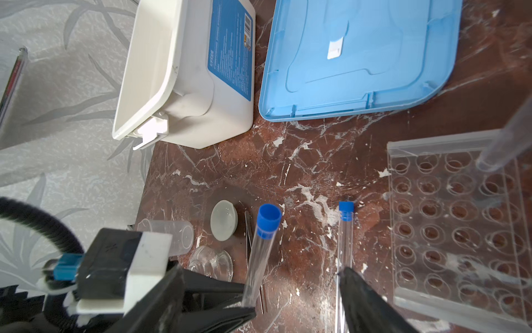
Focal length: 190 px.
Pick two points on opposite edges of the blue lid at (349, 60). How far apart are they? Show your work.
True size ≈ 25.7 cm
Endpoints: (266, 60), (454, 60)
Size in pixels = 454 - 266 = 188 px
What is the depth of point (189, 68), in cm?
24.2
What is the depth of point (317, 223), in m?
0.247
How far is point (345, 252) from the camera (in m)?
0.218
